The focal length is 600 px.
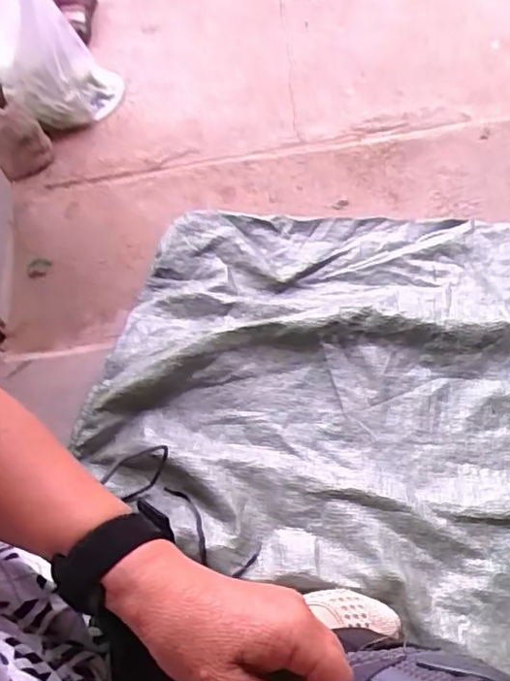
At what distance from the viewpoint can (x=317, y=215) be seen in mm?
1077

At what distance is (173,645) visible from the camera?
279 millimetres

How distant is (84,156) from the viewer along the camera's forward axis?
1.263 m

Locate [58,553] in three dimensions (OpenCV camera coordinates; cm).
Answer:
(-10.0, 11.1, 31.2)

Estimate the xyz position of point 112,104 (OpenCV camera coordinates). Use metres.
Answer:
(-0.242, -0.405, 1.297)

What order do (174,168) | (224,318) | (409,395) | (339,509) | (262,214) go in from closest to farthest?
(339,509) → (409,395) → (224,318) → (262,214) → (174,168)

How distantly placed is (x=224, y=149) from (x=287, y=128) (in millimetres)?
125

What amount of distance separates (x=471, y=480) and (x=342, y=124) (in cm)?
77.3

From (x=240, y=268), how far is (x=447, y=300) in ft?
1.087

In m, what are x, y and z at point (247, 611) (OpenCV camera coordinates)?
(-0.006, 0.137, 0.286)

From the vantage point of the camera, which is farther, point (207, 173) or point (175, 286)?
point (207, 173)

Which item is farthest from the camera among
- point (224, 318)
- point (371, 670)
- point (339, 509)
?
point (224, 318)

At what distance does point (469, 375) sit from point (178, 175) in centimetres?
61.8

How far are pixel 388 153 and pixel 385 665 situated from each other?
3.263ft

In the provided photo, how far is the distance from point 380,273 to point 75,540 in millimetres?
768

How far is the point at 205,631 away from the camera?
0.279m

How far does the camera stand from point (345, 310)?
3.016 ft

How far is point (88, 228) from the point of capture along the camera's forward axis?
111.5 cm

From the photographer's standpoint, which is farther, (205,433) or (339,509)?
(205,433)

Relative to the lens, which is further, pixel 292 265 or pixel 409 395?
pixel 292 265

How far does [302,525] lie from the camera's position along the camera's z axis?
0.769m

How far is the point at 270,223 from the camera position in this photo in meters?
1.061

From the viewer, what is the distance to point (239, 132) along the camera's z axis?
1.243 meters
